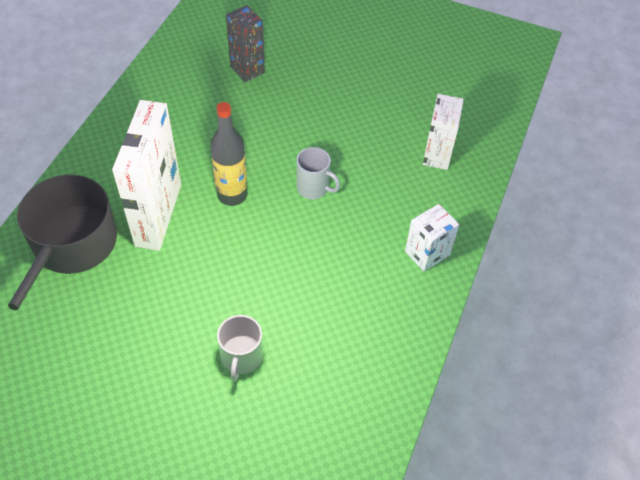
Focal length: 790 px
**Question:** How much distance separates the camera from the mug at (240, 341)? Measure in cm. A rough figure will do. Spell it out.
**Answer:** one hundred seventy-two centimetres

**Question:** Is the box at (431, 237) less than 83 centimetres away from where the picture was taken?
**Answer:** no

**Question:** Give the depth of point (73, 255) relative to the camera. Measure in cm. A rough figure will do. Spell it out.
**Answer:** one hundred seventy-five centimetres

